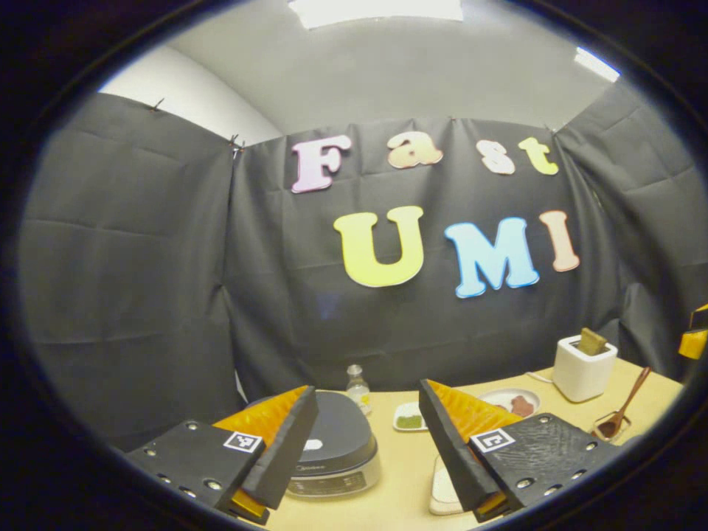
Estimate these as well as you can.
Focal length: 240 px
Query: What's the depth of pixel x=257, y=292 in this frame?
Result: 0.96 m
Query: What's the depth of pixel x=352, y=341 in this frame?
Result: 0.87 m
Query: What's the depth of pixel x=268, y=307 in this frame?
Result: 0.94 m
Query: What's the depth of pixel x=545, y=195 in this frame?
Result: 0.80 m
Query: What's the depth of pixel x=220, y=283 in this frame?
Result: 0.97 m
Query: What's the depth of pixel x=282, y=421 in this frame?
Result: 0.10 m
